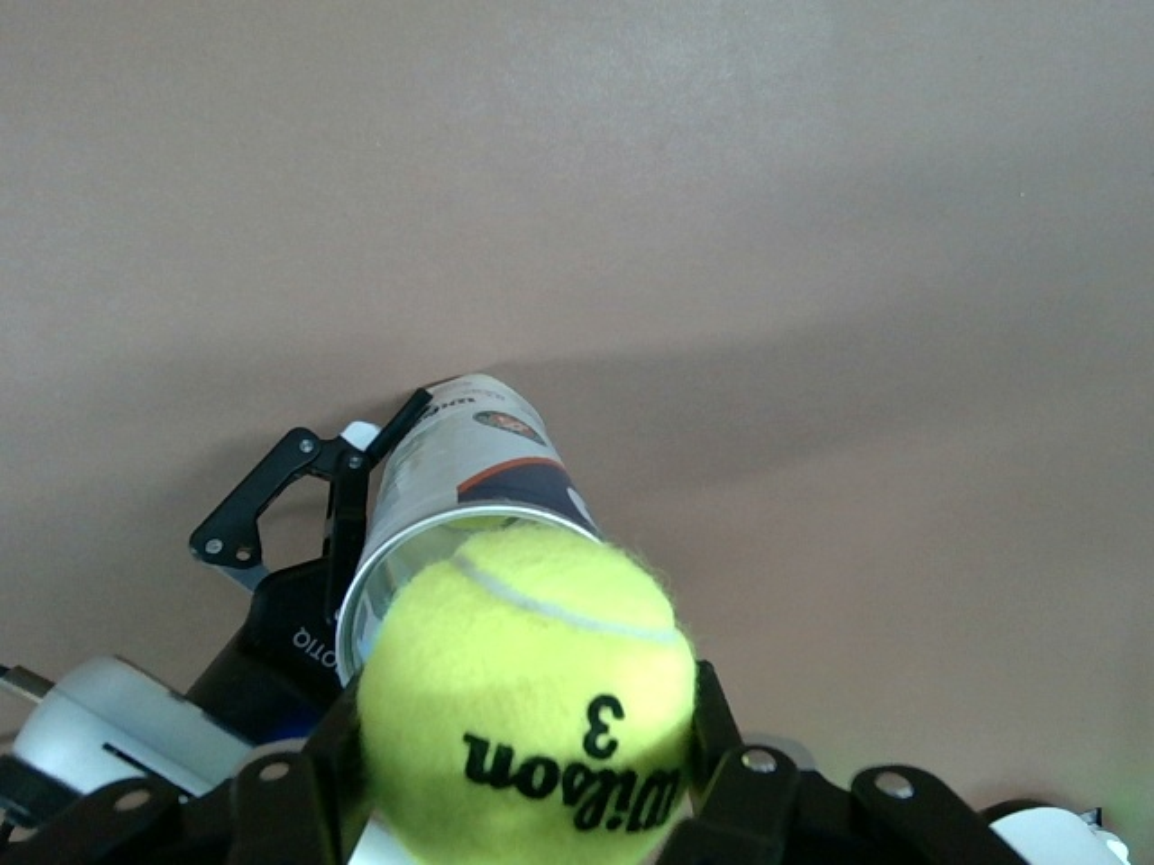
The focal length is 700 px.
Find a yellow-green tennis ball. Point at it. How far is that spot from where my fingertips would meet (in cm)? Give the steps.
Where the fingertips would meet: pixel (535, 689), depth ≈ 16.4 cm
Yellow-green tennis ball: pixel (531, 671), depth ≈ 11.3 cm
Ahead = object depth - fingertip depth = 11.3 - 16.4 = -5.1 cm
Right of the fingertips ≈ 0.3 cm
Down from the fingertips ≈ -2.1 cm
Total distance = sqrt(ahead^2 + right^2 + down^2) = sqrt((-5.1)^2 + 0.3^2 + (-2.1)^2) = 5.5 cm
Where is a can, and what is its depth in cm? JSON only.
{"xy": [478, 467], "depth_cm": 19.6}
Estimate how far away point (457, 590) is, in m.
0.125
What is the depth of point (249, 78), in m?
0.305
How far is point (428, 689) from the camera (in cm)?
11.5
